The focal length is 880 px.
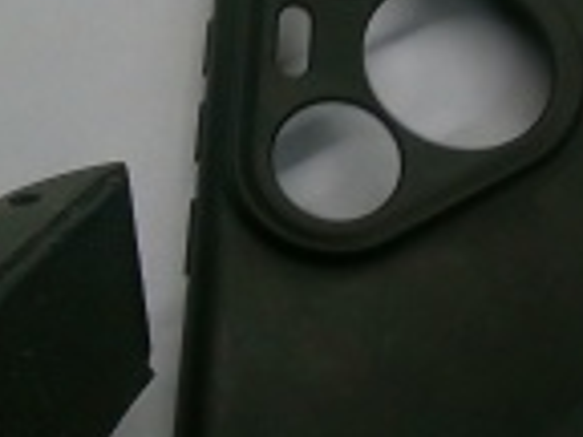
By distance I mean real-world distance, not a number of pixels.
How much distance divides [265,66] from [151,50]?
0.022 metres

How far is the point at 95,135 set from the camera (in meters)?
0.133

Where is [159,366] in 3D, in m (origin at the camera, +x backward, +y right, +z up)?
(-0.122, -0.017, -0.019)

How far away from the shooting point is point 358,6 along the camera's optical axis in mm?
130

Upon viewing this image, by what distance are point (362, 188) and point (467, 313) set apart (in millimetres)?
26

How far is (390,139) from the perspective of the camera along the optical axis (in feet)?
0.446

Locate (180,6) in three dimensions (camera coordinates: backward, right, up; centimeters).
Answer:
(-14.1, -1.6, 3.3)

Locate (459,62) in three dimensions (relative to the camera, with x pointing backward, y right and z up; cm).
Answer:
(-14.1, 2.8, 2.6)

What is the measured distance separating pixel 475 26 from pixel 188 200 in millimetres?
55

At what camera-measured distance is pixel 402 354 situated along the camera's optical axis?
116 millimetres

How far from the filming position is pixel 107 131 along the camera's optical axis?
13.3 centimetres

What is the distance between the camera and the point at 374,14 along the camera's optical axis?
0.430 ft

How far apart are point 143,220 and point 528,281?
55mm

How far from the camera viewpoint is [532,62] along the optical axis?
0.142 metres

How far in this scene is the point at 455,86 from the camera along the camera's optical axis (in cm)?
14.0

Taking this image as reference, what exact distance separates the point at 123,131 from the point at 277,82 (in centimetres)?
2.4

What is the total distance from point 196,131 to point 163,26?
0.018 m

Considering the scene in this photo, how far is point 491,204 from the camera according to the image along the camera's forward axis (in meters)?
0.124
